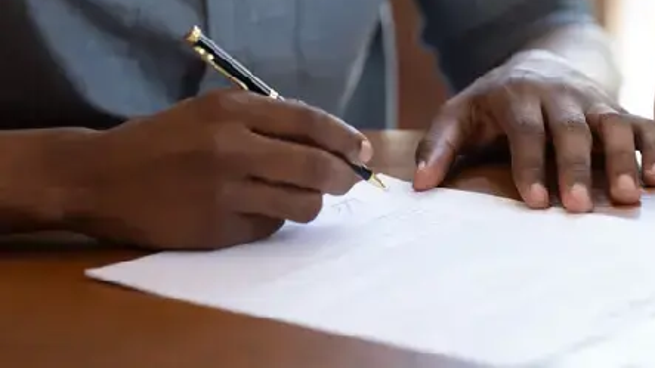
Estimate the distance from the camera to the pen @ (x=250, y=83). 39.7 in
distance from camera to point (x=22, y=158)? 37.6 in
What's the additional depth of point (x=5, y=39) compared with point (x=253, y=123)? 13.4 in
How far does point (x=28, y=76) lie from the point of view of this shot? 51.7 in
